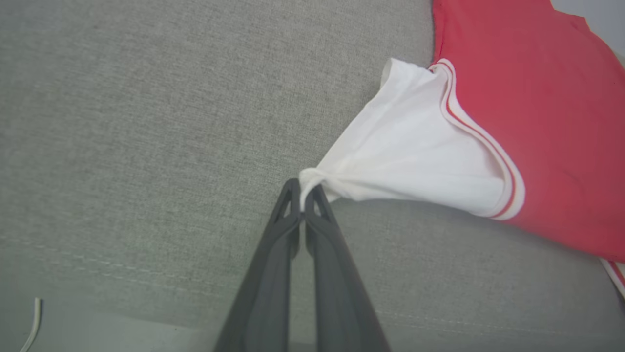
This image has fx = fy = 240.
Query: How far back from the lens is pixel (224, 259), in m? Round it.
Result: 0.13
Query: Judging by depth only, is pixel (361, 48) nearer to the viewer than pixel (192, 116)?
Result: No.
Query: Give me the depth of pixel (58, 106). (Unit: m) Round it.
Result: 0.13
Query: what is distance of pixel (282, 124) to the camera
(Unit: m) Round it.
Result: 0.15
